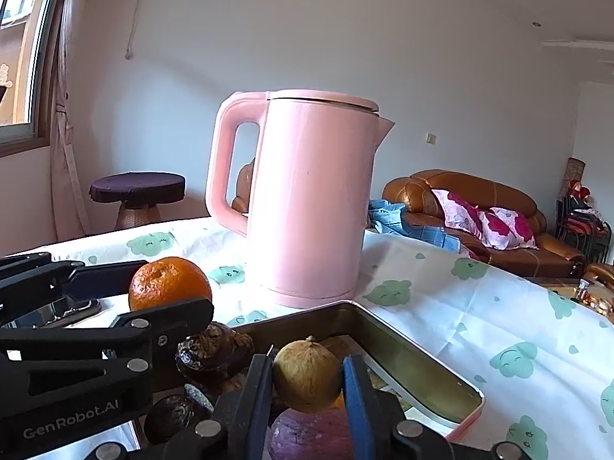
After a horizontal flip of the picture, would the small brown round fruit at (308, 378) sit further to the right or left than the orange at (166, 280)? -> Left.
If your gaze crosses the photo side to side and lands on the purple fruit at (311, 447) earlier than the orange at (166, 280), which edge is it heading toward, left or right? -> Left.
